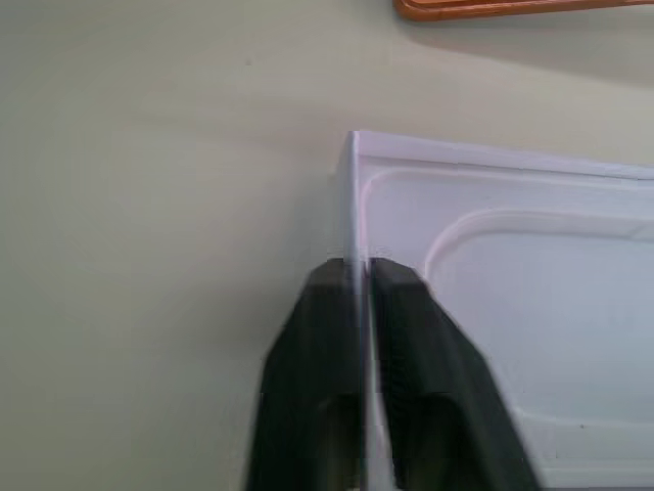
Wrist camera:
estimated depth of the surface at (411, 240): 11.3 cm.
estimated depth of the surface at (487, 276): 11.5 cm.
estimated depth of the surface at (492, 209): 12.1 cm.
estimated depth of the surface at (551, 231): 12.5 cm.
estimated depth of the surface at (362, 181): 11.8 cm.
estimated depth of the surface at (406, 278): 7.9 cm.
